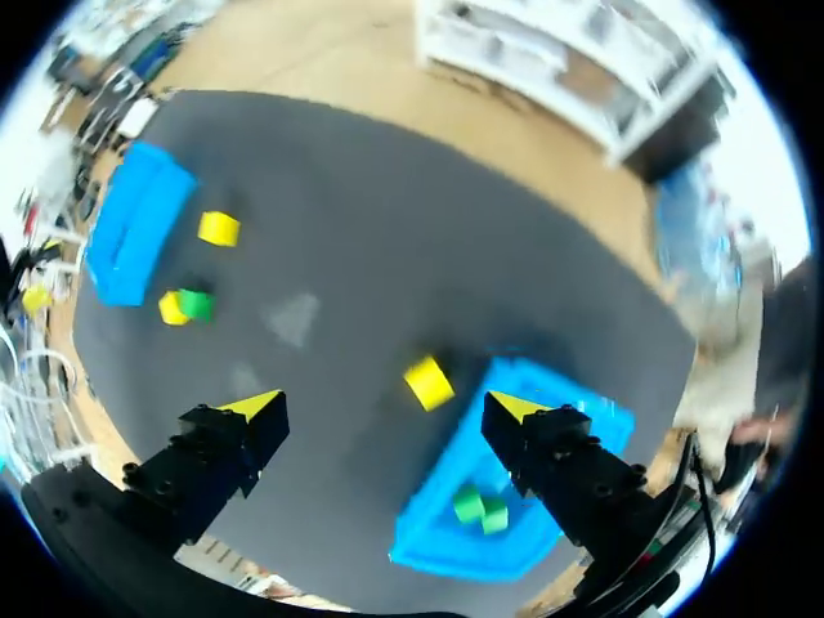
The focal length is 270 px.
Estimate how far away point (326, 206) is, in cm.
27.8
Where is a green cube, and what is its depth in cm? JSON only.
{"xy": [468, 502], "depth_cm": 21.7}
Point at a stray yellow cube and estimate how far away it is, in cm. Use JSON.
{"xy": [425, 379], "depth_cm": 22.8}
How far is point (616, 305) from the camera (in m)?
0.247
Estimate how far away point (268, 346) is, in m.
0.271
